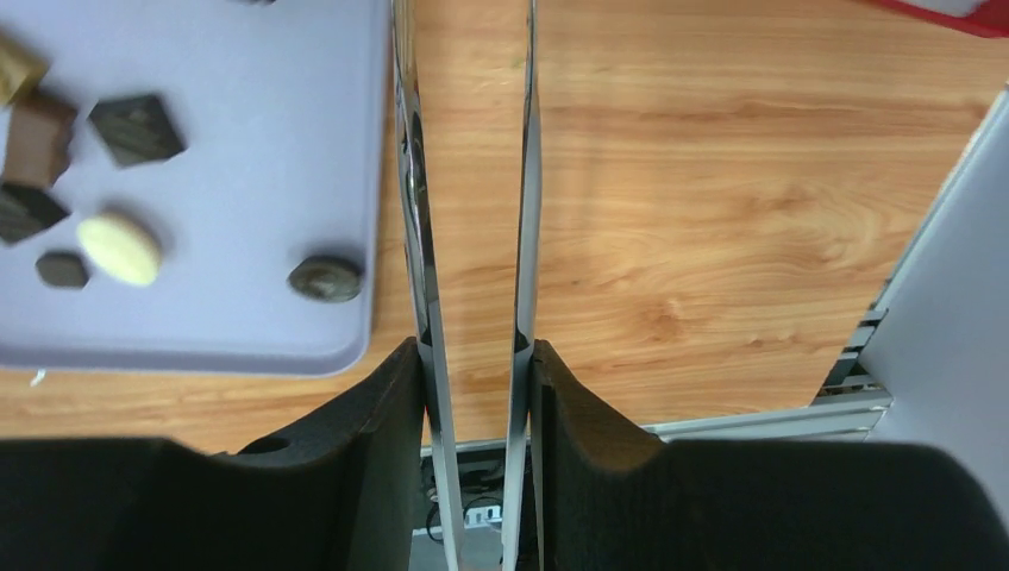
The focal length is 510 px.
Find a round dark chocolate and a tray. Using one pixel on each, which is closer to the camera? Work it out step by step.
Round dark chocolate: at (324, 278), depth ≈ 26.5 cm
Tray: at (264, 71), depth ≈ 21.7 cm
Compare the depths: 21.7 < 26.5
Closer: tray
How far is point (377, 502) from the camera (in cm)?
8.9
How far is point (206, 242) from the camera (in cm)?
26.1
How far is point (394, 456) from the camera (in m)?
0.10
